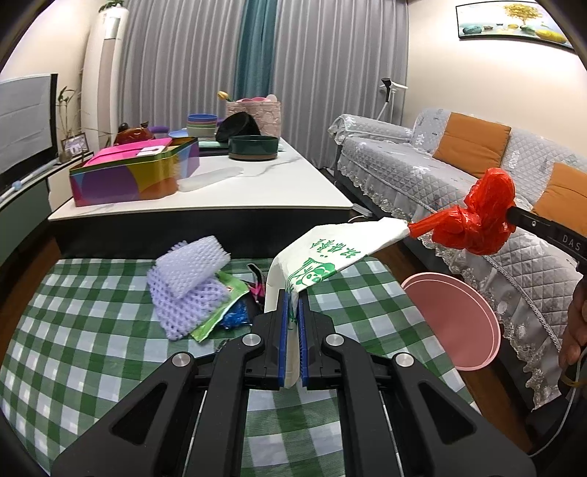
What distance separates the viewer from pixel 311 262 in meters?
0.13

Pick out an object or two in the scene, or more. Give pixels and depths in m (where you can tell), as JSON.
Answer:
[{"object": "green wrapper", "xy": [215, 315], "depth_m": 0.247}, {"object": "dark green bowl", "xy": [252, 146], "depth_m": 0.555}, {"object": "blue scrap", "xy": [236, 318], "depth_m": 0.252}, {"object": "white paper cup", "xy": [323, 257], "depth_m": 0.124}, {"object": "green-and-white checked cloth", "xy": [92, 349]}, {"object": "multicoloured tin", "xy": [136, 176], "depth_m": 0.291}]

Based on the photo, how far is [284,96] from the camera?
1.81m

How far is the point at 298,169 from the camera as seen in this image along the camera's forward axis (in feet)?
1.72

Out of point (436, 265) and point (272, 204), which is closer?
point (272, 204)

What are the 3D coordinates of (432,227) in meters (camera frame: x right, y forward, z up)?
(0.150, 0.212, 0.013)

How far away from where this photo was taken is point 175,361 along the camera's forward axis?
62mm

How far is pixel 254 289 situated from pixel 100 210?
302mm

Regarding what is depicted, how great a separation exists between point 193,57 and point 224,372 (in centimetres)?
234.2

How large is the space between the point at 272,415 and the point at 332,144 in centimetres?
231.0

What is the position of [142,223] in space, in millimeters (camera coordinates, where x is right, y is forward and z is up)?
(-238, 299, 25)

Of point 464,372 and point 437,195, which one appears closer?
point 464,372

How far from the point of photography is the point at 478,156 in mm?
932

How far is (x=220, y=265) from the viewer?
0.897ft

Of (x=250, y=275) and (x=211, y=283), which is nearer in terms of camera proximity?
(x=211, y=283)

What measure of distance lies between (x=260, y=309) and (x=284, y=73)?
215.7cm

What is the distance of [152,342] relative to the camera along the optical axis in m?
0.21

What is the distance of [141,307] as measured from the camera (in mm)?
255
